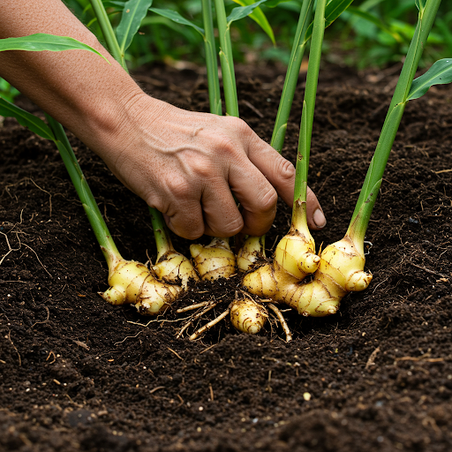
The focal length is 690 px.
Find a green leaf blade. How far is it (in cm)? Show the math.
Location: (177, 18)
Opposite edges: (149, 8), (203, 31)
Span in the image = sqrt((203 - 149)**2 + (31 - 8)**2) = 59 px
Actual span ~ 5.1 cm
Distance = focal length * actual span / span in the image = 690 * 5.1 / 59 = 59.6 cm
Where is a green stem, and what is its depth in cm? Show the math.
Location: (85, 192)
Opposite edges: (46, 115), (113, 259)
Span in the image = sqrt((113 - 46)**2 + (259 - 115)**2) = 159 px
Actual span ~ 12.6 cm
Distance = focal length * actual span / span in the image = 690 * 12.6 / 159 = 54.7 cm
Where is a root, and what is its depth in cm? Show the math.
Location: (209, 325)
Opposite edges: (190, 339), (229, 310)
Span in the image = sqrt((229 - 190)**2 + (339 - 310)**2) = 49 px
Actual span ~ 3.5 cm
Distance = focal length * actual span / span in the image = 690 * 3.5 / 49 = 49.3 cm
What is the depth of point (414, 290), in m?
0.475
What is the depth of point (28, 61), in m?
0.468
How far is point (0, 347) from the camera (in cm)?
44.6
